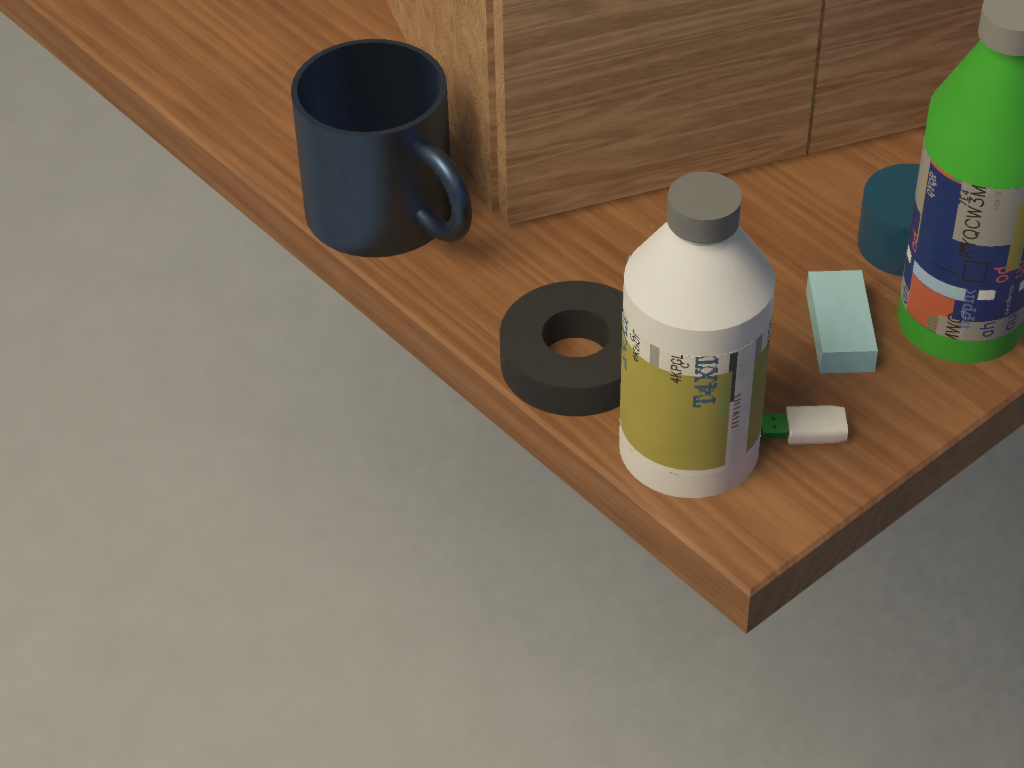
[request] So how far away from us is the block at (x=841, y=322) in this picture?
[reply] 1018 mm
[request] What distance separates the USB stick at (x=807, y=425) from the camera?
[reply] 977 mm
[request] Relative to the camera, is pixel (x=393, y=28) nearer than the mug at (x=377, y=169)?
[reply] no
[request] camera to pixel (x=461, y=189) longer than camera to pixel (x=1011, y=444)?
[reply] no
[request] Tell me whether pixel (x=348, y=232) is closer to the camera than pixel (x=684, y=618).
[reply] yes
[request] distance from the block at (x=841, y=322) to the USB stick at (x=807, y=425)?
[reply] 67 mm
